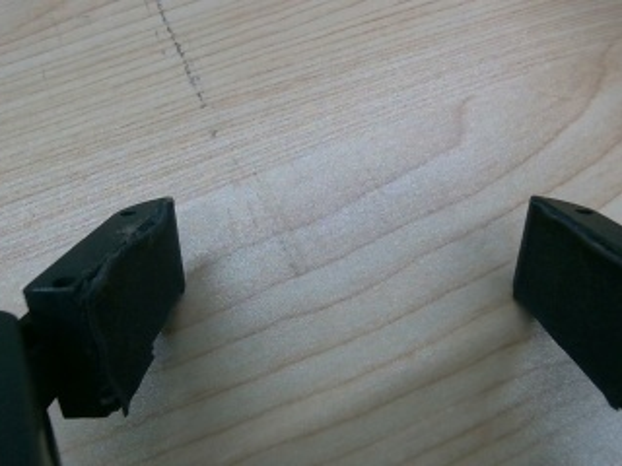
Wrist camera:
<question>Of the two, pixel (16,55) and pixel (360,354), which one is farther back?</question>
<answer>pixel (16,55)</answer>
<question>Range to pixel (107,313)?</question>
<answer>approximately 6.6 centimetres</answer>
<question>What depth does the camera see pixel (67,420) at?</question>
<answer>approximately 8.8 centimetres</answer>
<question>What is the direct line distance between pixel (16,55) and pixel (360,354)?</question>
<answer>approximately 13.4 centimetres</answer>
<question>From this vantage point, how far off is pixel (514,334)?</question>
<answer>approximately 9.5 centimetres</answer>
